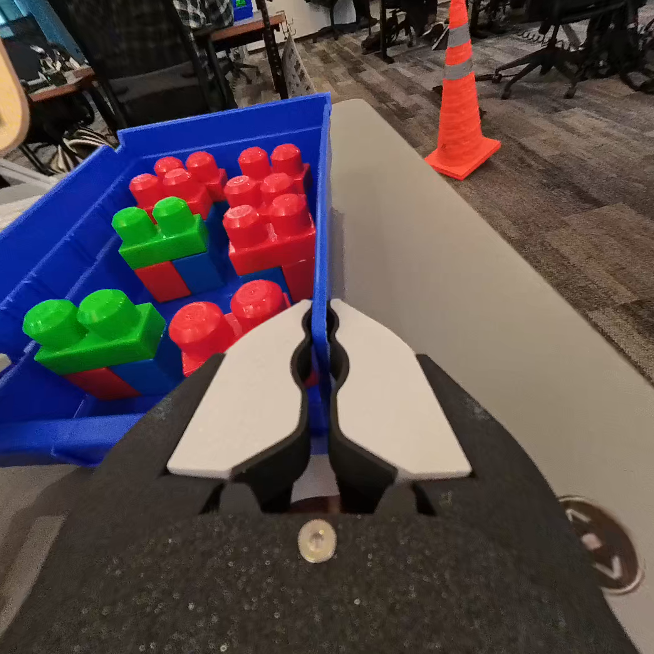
From the viewpoint of this photo, point (319, 49) is 4.56 m away.
Point (638, 238) has a depth from the camera of 1.20 m.
Comparing how far point (67, 480) and point (46, 26) are from the camera, the farther is point (46, 26).
